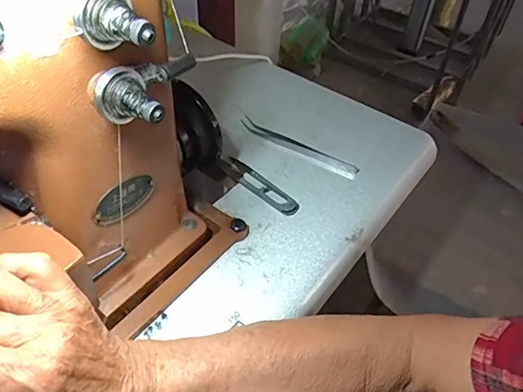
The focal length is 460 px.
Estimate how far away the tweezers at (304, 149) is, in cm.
52.0
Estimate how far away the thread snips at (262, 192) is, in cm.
47.7
